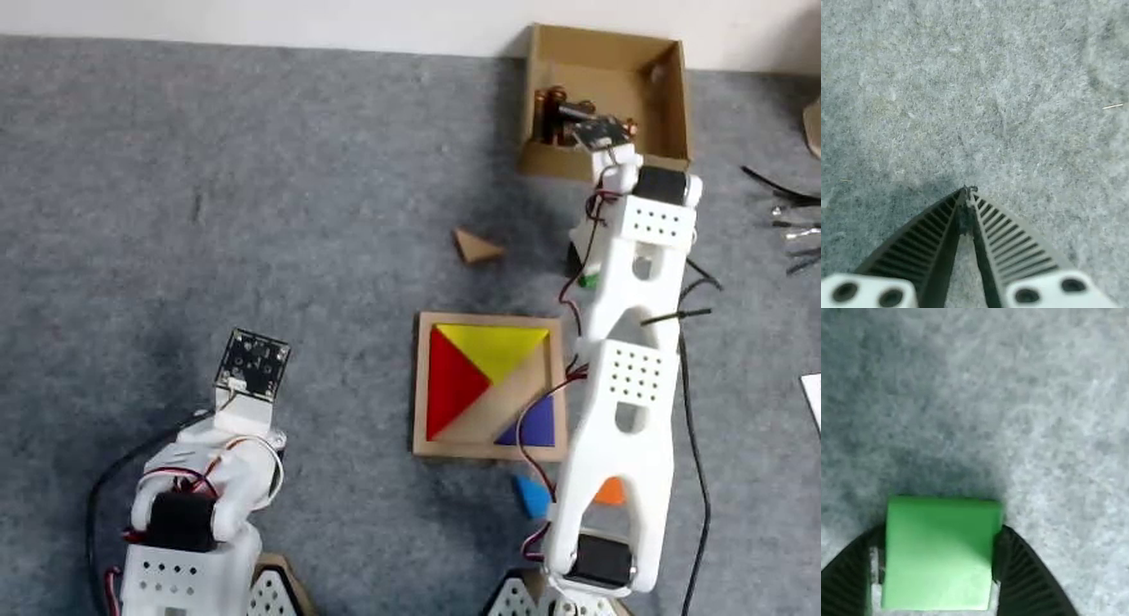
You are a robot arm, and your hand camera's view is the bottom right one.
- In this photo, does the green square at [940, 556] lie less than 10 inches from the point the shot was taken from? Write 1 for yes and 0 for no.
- 1
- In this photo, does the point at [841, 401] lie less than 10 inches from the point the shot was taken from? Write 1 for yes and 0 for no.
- 1
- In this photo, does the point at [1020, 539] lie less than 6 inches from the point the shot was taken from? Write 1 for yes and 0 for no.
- 1
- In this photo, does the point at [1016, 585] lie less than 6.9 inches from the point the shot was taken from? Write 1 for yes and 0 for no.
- 1
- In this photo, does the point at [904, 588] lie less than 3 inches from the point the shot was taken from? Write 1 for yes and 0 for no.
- 0
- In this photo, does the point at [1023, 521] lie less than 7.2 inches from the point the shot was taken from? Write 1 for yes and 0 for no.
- 1
